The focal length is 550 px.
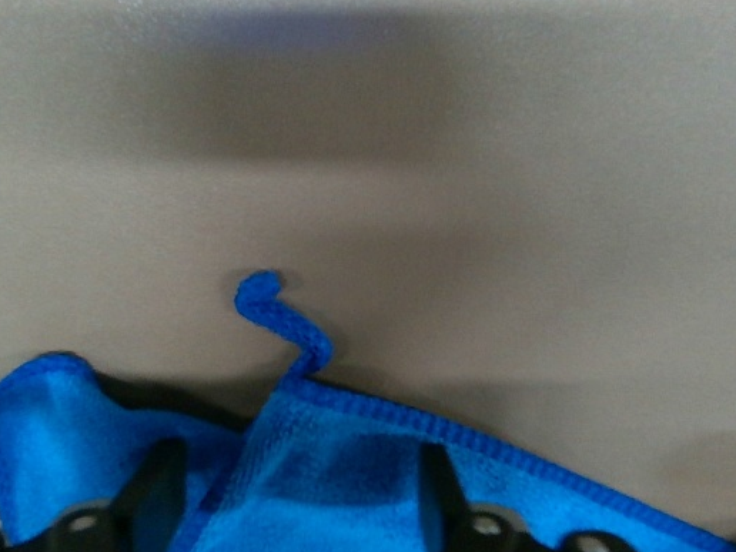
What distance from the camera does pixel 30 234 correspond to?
5.24 inches

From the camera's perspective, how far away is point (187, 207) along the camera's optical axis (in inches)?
5.18

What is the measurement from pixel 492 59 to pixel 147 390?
0.124 m

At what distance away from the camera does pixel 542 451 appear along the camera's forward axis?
163 mm

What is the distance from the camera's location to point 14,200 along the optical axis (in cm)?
13.0

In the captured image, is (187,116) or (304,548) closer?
(187,116)

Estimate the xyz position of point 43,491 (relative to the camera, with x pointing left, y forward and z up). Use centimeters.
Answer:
(9.2, 15.2, -6.1)

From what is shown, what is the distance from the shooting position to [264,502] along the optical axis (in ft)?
0.514

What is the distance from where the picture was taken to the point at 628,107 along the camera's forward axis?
0.125 meters

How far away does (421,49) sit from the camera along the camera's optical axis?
119 mm

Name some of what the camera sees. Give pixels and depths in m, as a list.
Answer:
- towel [338, 442]: 0.152 m

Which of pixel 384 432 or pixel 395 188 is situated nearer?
pixel 395 188

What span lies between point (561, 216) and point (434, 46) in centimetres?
5.0

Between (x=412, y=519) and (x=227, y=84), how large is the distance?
0.130m

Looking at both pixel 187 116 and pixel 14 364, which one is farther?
pixel 14 364

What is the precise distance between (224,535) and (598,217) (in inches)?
5.30

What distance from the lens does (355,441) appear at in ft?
0.499

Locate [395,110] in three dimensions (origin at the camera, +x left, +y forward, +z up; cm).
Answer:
(-0.6, 12.4, 3.7)
